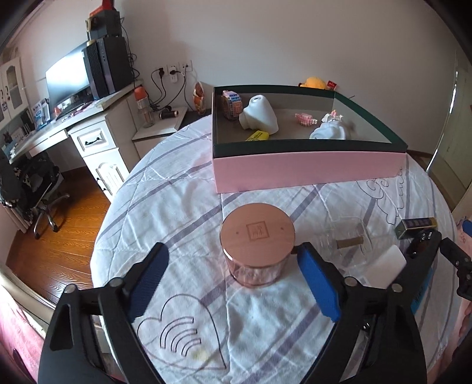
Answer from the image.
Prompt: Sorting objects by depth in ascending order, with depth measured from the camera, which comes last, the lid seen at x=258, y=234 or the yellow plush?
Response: the yellow plush

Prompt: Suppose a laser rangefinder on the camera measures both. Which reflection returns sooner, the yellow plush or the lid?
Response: the lid

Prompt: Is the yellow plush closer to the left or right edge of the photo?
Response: right

